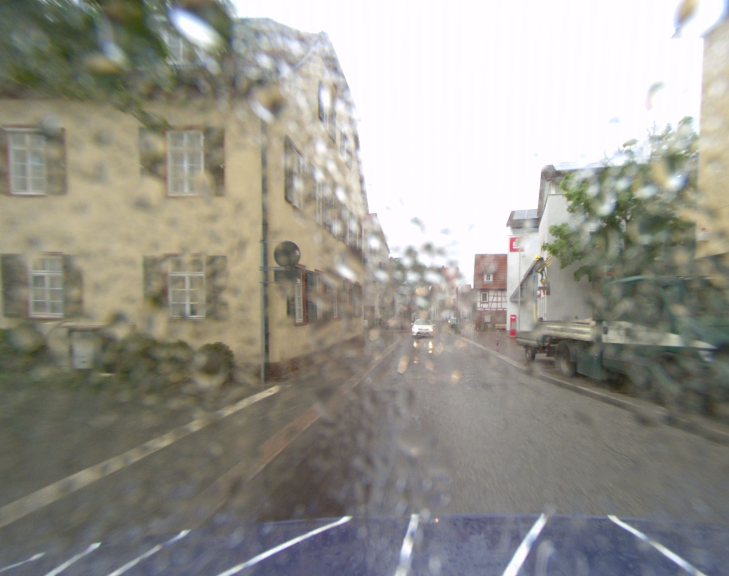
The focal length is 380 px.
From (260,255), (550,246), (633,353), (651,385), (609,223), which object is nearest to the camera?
(651,385)

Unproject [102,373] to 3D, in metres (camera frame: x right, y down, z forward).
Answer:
(-4.95, 1.68, 8.04)

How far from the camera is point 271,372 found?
913 cm

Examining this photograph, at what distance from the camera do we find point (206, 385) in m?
8.48

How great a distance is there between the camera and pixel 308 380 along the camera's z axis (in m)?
10.4

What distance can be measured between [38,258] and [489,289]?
46.4 m

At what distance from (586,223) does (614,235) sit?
12.4 feet

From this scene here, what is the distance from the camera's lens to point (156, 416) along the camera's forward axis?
6.72 m

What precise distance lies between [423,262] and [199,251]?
46.7 m

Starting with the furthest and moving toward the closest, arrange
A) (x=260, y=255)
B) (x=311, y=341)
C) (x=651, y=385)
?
1. (x=311, y=341)
2. (x=260, y=255)
3. (x=651, y=385)

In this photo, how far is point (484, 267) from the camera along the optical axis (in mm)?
51889

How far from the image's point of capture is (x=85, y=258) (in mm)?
10135

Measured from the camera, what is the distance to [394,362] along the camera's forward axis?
1414 cm

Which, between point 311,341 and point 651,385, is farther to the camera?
point 311,341

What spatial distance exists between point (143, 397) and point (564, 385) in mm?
9169

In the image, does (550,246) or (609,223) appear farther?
(550,246)

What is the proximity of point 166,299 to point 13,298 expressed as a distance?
3.62 metres

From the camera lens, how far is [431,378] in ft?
33.7

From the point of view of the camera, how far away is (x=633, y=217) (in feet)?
53.2

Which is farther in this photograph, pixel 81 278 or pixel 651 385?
pixel 81 278

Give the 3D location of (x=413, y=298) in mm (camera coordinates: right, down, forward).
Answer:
(7527, 1602, 55541)

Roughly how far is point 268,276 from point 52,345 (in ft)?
17.1

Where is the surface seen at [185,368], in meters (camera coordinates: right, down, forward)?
(-3.60, 1.71, 8.41)
